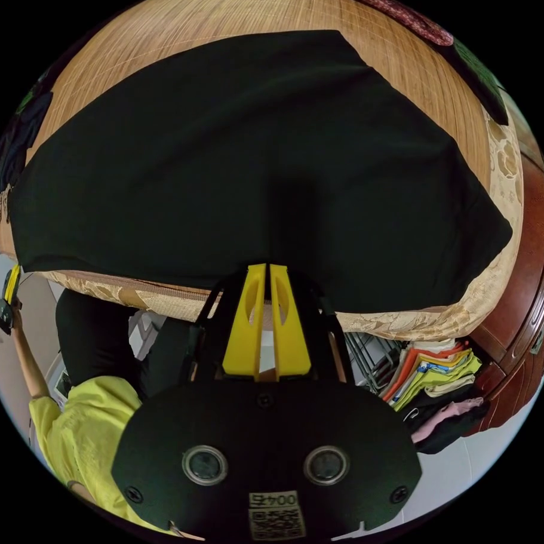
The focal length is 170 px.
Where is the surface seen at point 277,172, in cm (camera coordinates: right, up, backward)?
(0.7, 9.8, -14.9)

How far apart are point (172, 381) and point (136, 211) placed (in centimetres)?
35.3

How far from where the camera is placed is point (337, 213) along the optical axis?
6.72 inches

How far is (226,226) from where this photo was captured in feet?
0.555

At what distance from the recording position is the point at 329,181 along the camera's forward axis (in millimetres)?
155

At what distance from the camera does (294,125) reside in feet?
0.394

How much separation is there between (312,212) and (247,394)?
0.169 metres

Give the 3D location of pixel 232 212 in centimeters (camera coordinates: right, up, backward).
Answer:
(-4.1, 6.2, -16.3)

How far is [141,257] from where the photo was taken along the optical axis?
0.176m

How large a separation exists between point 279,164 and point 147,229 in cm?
16.7

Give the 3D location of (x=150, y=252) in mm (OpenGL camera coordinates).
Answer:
(-152, 25, -175)

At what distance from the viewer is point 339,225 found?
0.177 metres

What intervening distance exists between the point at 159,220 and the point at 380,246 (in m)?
0.274

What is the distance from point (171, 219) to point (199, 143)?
3.46 inches

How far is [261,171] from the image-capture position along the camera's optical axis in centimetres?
14.7

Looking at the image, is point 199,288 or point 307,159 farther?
point 199,288

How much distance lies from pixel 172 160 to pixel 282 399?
0.684ft

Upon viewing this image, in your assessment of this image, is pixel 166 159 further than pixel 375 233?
No

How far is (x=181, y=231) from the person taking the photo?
0.549 ft

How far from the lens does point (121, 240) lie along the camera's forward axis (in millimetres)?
162
